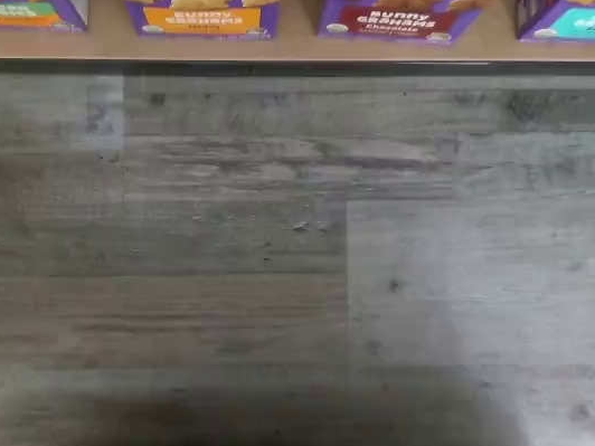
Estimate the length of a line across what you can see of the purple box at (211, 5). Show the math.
Real size ≈ 13.4 cm
Edges: (128, 5), (279, 5)
Size in the image = 279 - 128 = 151 px
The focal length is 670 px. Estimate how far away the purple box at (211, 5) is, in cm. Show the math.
Depth = focal length * real size / size in the image = 670 * 13.4 / 151 = 59.5 cm
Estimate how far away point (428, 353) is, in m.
0.745
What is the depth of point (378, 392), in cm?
74.3
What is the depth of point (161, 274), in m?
0.744
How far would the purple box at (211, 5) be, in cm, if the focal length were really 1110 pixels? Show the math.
Depth = focal length * real size / size in the image = 1110 * 13.4 / 151 = 98.5 cm
